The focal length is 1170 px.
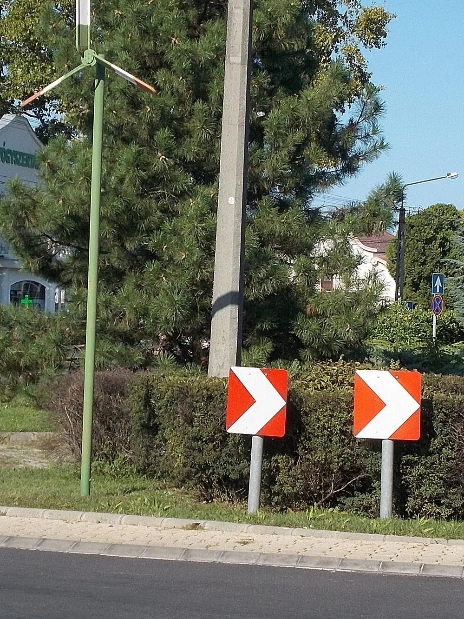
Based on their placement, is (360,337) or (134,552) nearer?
(134,552)

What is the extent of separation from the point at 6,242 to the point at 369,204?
212 inches

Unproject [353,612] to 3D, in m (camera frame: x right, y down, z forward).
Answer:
(0.80, 2.00, 7.70)

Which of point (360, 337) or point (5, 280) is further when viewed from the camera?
point (5, 280)

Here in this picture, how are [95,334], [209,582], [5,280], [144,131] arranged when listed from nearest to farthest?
1. [209,582]
2. [95,334]
3. [144,131]
4. [5,280]

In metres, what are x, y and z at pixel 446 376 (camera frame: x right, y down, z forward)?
(2.96, 0.92, 16.06)

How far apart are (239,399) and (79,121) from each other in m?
8.52

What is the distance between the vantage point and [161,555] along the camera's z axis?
9604 mm

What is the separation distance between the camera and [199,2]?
17316 millimetres

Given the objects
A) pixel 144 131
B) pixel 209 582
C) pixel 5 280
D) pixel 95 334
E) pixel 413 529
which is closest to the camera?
pixel 209 582

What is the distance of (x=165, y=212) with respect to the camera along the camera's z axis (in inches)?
647

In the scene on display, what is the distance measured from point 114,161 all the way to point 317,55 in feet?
14.6

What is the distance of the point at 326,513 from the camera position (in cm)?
1107

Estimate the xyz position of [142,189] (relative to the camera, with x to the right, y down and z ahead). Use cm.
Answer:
(-124, -167, 1629)

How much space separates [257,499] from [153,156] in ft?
21.8

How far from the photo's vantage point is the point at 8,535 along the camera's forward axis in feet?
33.4

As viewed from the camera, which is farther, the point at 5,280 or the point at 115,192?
the point at 5,280

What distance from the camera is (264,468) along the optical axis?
11.5 meters

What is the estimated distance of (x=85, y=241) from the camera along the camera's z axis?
16979 mm

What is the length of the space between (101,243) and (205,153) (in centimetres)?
194

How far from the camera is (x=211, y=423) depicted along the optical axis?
11709 millimetres

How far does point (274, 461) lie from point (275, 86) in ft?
25.0

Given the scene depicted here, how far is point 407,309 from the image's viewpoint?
42.4 metres
